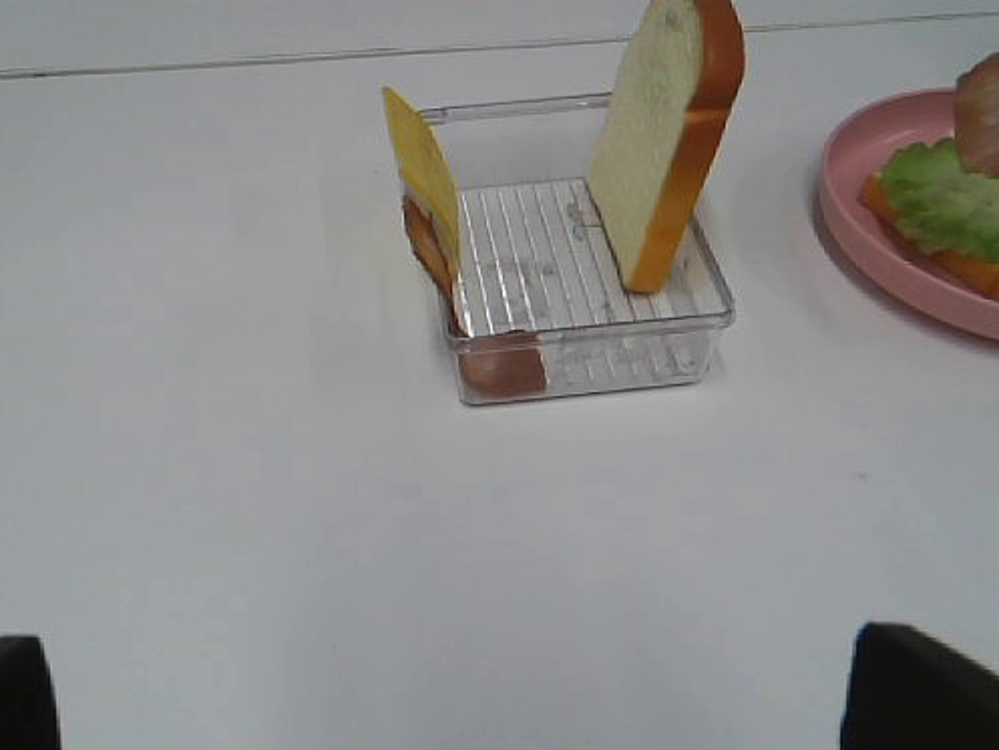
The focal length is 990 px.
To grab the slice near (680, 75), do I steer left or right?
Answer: Right.
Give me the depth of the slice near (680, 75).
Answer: 465 mm.
